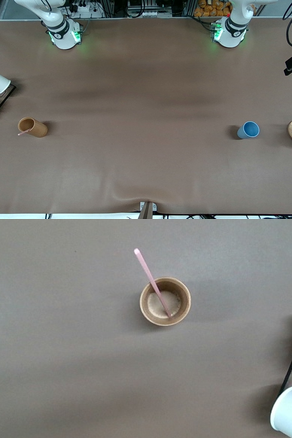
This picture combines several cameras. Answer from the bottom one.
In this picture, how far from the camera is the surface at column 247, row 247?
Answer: 576 mm
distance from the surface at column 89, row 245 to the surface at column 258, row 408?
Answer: 486 mm
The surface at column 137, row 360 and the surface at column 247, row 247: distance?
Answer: 315 mm
